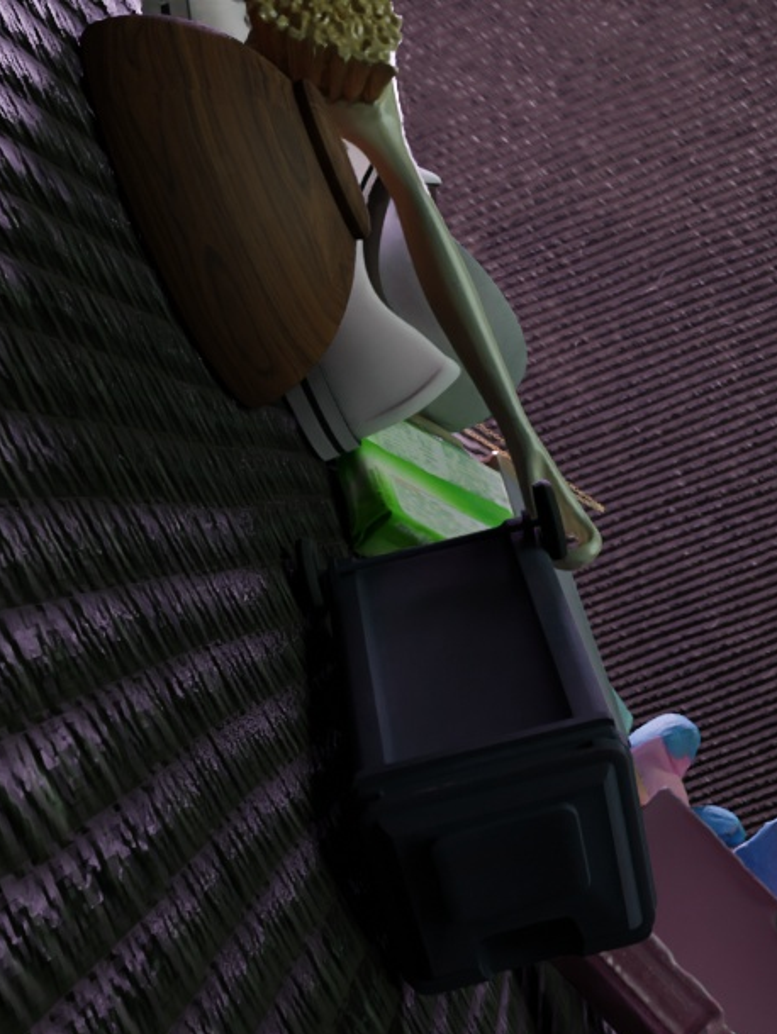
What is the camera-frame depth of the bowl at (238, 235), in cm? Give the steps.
Edge pixels: (109, 17), (278, 402)
Real span parallel to the image plane ≈ 15.5 cm
Span in the image = √((278 - 109)² + (402 - 17)²) = 420 px
Focal length ≈ 1560 px
Distance = focal length · real span / span in the image = 1560 · 15.5 / 420 = 57.6 cm
